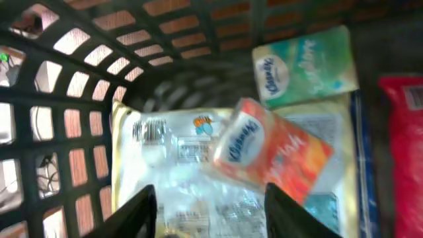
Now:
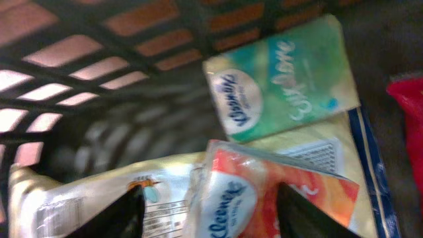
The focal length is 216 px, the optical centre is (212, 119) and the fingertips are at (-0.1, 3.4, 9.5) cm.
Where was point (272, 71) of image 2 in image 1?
[299, 58]
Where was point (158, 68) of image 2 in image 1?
[220, 48]
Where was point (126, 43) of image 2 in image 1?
[213, 24]
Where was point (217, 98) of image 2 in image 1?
[258, 74]
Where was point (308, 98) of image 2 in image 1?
[321, 79]
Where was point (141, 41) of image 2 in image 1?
[221, 26]
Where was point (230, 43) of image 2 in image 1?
[274, 37]
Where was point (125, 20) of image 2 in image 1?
[216, 11]
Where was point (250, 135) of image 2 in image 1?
[278, 102]
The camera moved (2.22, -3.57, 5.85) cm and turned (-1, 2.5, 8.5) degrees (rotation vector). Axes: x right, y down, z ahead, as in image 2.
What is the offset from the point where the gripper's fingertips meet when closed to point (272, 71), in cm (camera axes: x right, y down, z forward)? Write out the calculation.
Match in image 1: (299, 58)
Lens distortion: small
Corrected for the turn = (299, 58) rotated by (1, -2.5, -8.5) degrees = (279, 43)
Shift in y = 43 − 71 = -28 px
Pixels from centre = 43 − 119 = -76 px
Depth = (focal length × move down − pixels from centre × move ahead) / shift = (216 × (-3.57) − (-76) × 5.85) / (-28) = (-771.12 − (-444.6)) / (-28) = -326.52 / (-28) = 11.7 cm
Right of the camera = (x − centre x) × depth / focal length = (272 − 212) × 11.7 / 216 = 3.2 cm
Down from the camera = (y − centre y) × depth / focal length = (71 − 119) × 11.7 / 216 = -2.6 cm
From the fingertips = (right, down, depth) − fingertips = (3.2, -2.6, 11.7) − (-0.1, 3.4, 9.5) = (3.3, -6.0, 2.2) cm
Between the fingers? no
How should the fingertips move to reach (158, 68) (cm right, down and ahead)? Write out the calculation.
Match in image 1: (220, 48)
Lens distortion: small
Corrected for the turn = (220, 48) rotated by (1, -2.5, -8.5) degrees = (200, 44)
Shift in x = 200 − 158 = 42 px
Pixels from centre = 200 − 212 = -12 px
Depth = (focal length × move right − pixels from centre × move ahead) / shift = (216 × 2.22 − (-12) × 5.85) / 42 = (479.52 − (-70.2)) / 42 = 549.72 / 42 = 13.1 cm
Right of the camera = (x − centre x) × depth / focal length = (158 − 212) × 13.1 / 216 = -3.3 cm
Down from the camera = (y − centre y) × depth / focal length = (68 − 119) × 13.1 / 216 = -3.1 cm
From the fingertips = (right, down, depth) − fingertips = (-3.3, -3.1, 13.1) − (-0.1, 3.4, 9.5) = (-3.2, -6.5, 3.6) cm
Between the fingers? no
